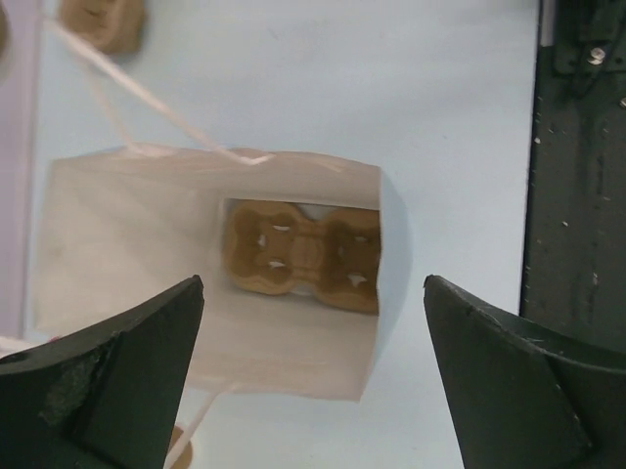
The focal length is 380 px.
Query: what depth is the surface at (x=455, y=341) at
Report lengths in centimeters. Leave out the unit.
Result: 11.5
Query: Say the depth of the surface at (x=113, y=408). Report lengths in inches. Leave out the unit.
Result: 3.3
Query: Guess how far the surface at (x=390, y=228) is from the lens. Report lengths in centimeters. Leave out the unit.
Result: 43.6
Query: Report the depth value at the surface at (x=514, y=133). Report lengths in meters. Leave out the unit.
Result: 0.402
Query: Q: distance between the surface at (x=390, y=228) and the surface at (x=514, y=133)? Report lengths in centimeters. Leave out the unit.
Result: 16.4
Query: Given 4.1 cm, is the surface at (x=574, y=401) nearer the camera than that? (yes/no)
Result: no
